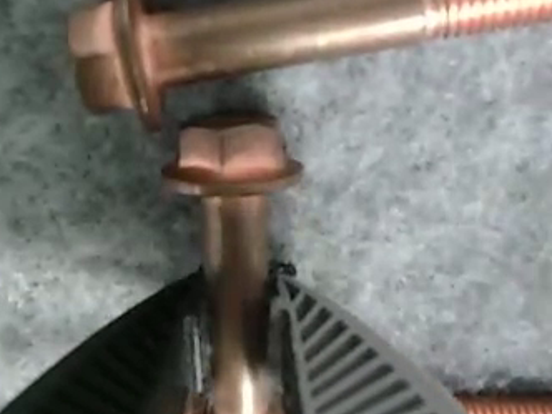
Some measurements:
Point [167, 22] lies at roughly 95 mm from the camera.
The range from the camera to point [268, 75] is 108 mm.
The depth at point [288, 78] is 109 mm.
The range from the camera to point [45, 230] is 119 mm.
Seen from the camera, point [143, 138] lies at a depth of 112 mm.
